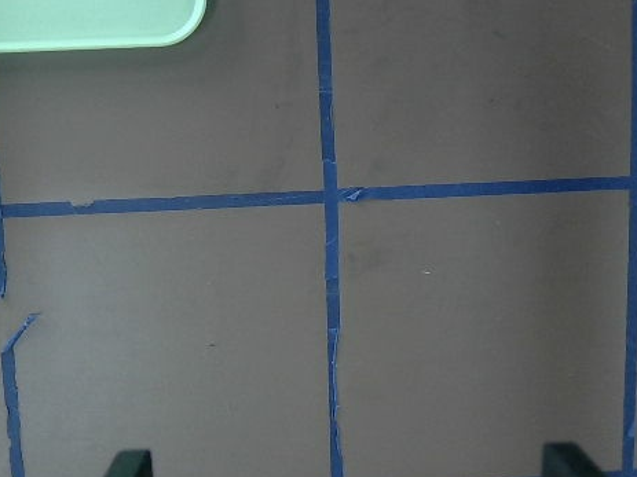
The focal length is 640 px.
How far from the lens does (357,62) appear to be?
1.521 ft

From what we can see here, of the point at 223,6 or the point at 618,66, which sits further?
the point at 618,66

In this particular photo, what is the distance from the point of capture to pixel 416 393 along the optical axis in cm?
50.0

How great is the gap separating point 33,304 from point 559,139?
16.11 inches

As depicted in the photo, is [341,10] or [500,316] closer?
[341,10]

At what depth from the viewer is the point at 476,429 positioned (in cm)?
50.9

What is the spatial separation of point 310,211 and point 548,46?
21.4cm

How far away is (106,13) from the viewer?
17.29 inches

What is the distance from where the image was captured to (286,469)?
497 millimetres

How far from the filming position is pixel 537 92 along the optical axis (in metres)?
0.48

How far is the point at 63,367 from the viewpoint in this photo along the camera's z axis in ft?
1.54

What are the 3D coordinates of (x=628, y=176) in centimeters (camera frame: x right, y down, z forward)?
(23.6, -4.7, 49.5)

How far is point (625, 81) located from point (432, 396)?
0.917 feet

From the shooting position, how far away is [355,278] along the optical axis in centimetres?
48.4

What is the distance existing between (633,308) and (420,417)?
18.8 cm

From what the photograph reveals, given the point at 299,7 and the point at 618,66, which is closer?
the point at 299,7

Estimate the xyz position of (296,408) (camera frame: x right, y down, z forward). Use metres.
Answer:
(-0.017, 0.131, 0.492)

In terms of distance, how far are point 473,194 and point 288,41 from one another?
178mm

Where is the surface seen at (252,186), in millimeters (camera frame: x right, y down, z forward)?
(-49, -38, 467)

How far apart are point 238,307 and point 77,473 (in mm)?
177

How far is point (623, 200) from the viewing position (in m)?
0.50
